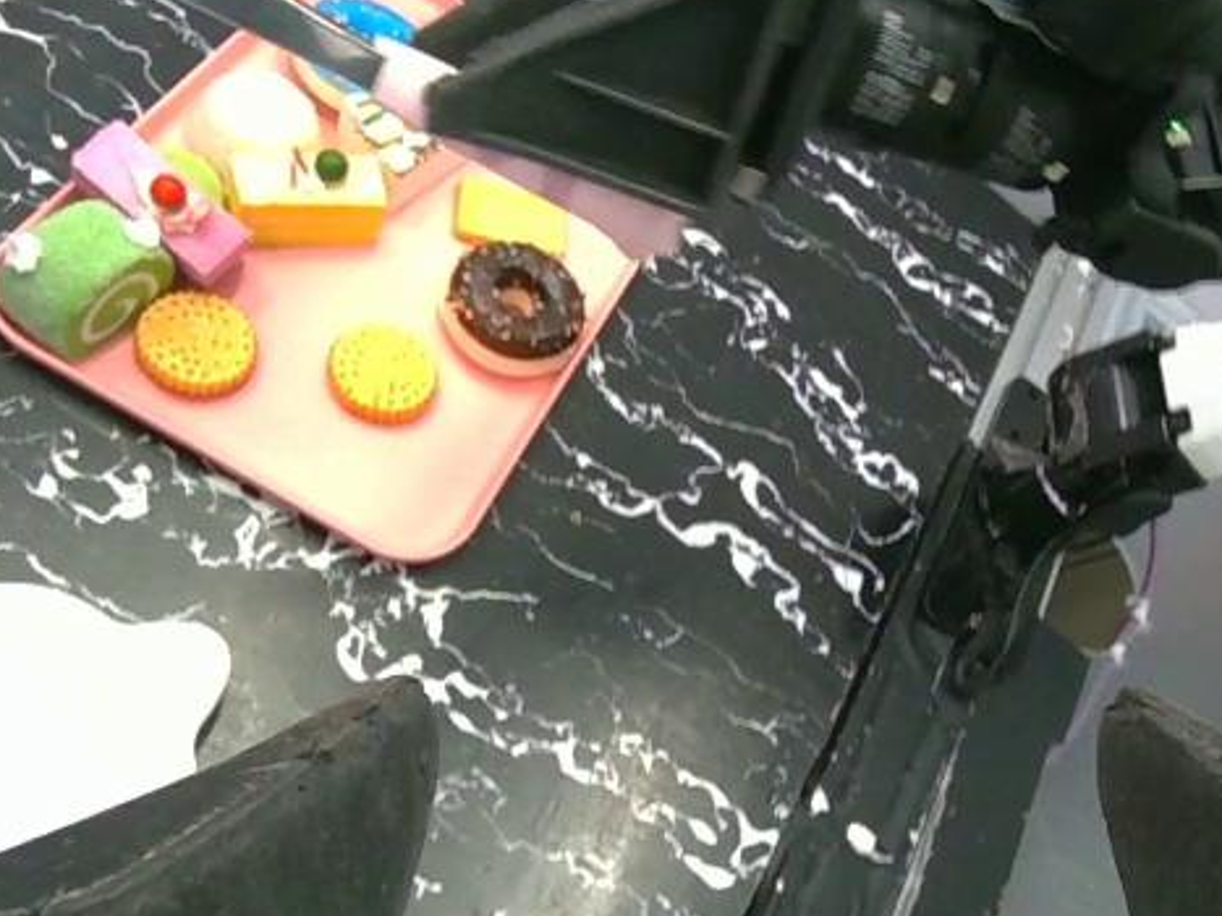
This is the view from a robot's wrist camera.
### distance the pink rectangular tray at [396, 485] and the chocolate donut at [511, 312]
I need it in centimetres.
Roughly 10.1 cm.

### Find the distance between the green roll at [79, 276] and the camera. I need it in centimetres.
The camera is 43.2 cm from the green roll at [79, 276].

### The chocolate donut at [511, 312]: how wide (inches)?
I'd estimate 2.5 in.

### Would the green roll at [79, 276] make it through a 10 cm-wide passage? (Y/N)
Y

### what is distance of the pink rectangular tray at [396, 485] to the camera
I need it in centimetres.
Somewhere near 50.8 cm.

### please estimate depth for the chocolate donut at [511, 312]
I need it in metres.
0.541 m.

